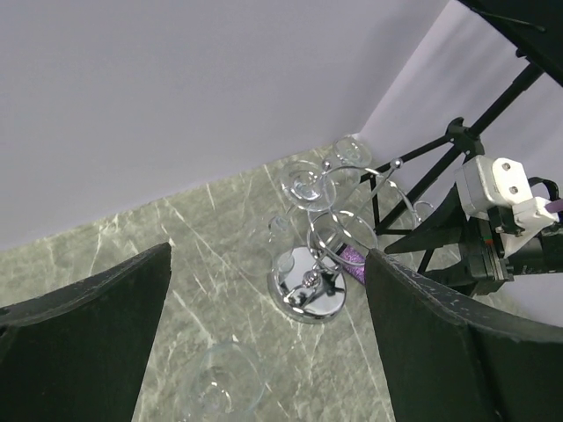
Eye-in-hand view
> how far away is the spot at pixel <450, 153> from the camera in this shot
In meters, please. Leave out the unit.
0.571
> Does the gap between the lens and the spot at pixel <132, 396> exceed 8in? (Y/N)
N
